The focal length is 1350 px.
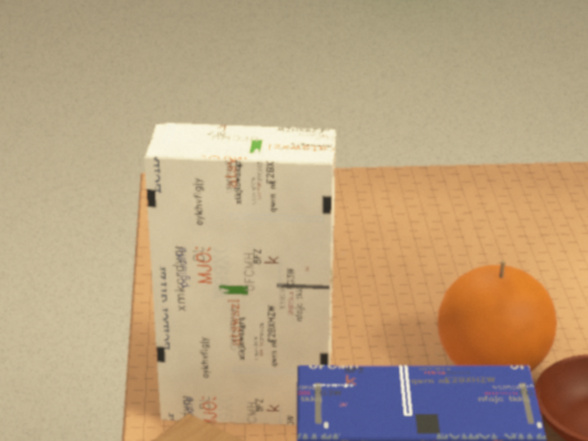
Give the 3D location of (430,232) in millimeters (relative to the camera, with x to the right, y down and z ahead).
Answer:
(93, 8, 914)

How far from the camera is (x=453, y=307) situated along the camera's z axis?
0.75 metres

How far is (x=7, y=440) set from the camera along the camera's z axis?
1.82m

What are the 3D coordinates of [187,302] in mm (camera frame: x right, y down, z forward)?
(-55, 43, 701)

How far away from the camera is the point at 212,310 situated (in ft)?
2.31

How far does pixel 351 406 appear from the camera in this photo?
47.6 centimetres

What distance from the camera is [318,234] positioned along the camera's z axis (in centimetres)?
67.5

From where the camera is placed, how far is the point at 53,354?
198.8cm

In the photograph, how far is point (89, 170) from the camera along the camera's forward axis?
2.46m

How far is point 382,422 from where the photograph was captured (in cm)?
46.8

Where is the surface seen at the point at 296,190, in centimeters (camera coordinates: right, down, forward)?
(0.1, -1.4, 66.3)

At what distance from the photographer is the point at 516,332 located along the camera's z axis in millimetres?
736
